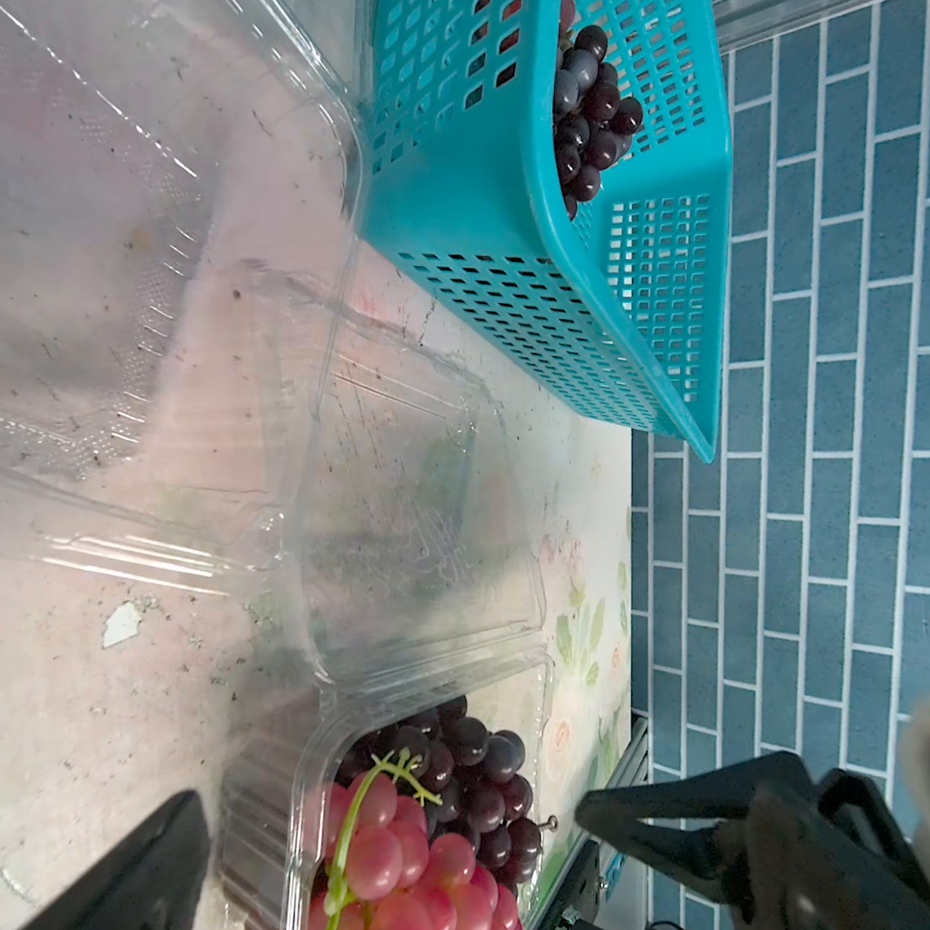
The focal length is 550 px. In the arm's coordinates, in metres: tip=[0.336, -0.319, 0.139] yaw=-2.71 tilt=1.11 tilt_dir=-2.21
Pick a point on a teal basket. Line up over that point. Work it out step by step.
Teal basket: pixel (596, 298)
Where the gripper would land: (101, 666)
Offset right in the image ≈ 0.104 m
Offset up in the image ≈ 0.107 m
Image right, in the arm's axes = (cos(yaw), sin(yaw)) = (cos(-2.71), sin(-2.71)) = (-0.908, -0.418)
Image up, in the arm's axes = (-sin(yaw), cos(yaw)) = (0.418, -0.908)
Move = offset right * image right + offset up * image up = 0.104 * (-0.908, -0.418) + 0.107 * (0.418, -0.908) = (-0.050, -0.141) m
Goal = tip + move = (0.336, -0.319) + (-0.050, -0.141) = (0.286, -0.460) m
Length of the move = sqrt((-0.050)^2 + (-0.141)^2) = 0.150 m
Already lined up (within 0.02 m)? 0.150 >= 0.02, so no
